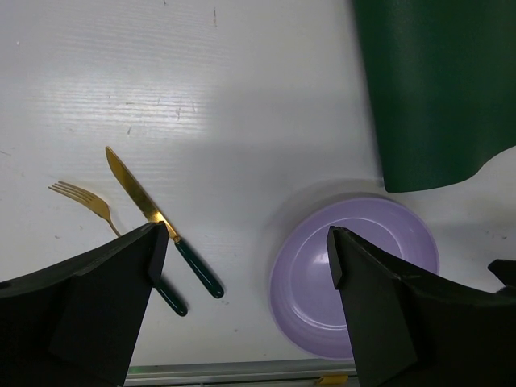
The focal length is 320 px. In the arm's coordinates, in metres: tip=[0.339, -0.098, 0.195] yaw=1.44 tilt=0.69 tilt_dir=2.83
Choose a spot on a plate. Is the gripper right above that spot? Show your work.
Plate: at (303, 297)
Going straight down, the gripper lands at: (226, 176)
Gap right in the picture ~ 0.088 m
Gap up in the picture ~ -0.144 m
Picture right, in the arm's axes = (cos(yaw), sin(yaw)) = (cos(1.44), sin(1.44)) = (0.130, 0.991)
Picture up, in the arm's axes = (-sin(yaw), cos(yaw)) = (-0.991, 0.130)
Move = gap right * picture right + gap up * picture up = 0.088 * (0.130, 0.991) + (-0.144) * (-0.991, 0.130) = (0.154, 0.068) m
New position = tip + move = (0.339, -0.098) + (0.154, 0.068) = (0.493, -0.030) m
Distance to move = sqrt(0.154**2 + 0.068**2) = 0.168 m
Lined up (within 0.02 m)? 0.168 >= 0.02, so no
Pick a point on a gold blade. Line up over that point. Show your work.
Gold blade: at (124, 176)
Going straight down, the gripper lands at: (226, 176)
Gap right in the picture ~ -0.101 m
Gap up in the picture ~ 0.001 m
Picture right, in the arm's axes = (cos(yaw), sin(yaw)) = (cos(1.44), sin(1.44)) = (0.130, 0.991)
Picture up, in the arm's axes = (-sin(yaw), cos(yaw)) = (-0.991, 0.130)
Move = gap right * picture right + gap up * picture up = -0.101 * (0.130, 0.991) + 0.001 * (-0.991, 0.130) = (-0.014, -0.100) m
New position = tip + move = (0.339, -0.098) + (-0.014, -0.100) = (0.325, -0.198) m
Distance to move = sqrt((-0.014)**2 + (-0.100)**2) = 0.101 m
Lined up before the move (within 0.02 m)? 0.101 >= 0.02, so no
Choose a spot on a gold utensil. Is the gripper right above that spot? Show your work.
Gold utensil: at (83, 197)
Going straight down, the gripper lands at: (226, 176)
Gap right in the picture ~ -0.141 m
Gap up in the picture ~ -0.019 m
Picture right, in the arm's axes = (cos(yaw), sin(yaw)) = (cos(1.44), sin(1.44)) = (0.130, 0.991)
Picture up, in the arm's axes = (-sin(yaw), cos(yaw)) = (-0.991, 0.130)
Move = gap right * picture right + gap up * picture up = -0.141 * (0.130, 0.991) + (-0.019) * (-0.991, 0.130) = (0.000, -0.142) m
New position = tip + move = (0.339, -0.098) + (0.000, -0.142) = (0.339, -0.240) m
Distance to move = sqrt(0.000**2 + (-0.142)**2) = 0.142 m
Lined up (within 0.02 m)? 0.142 >= 0.02, so no
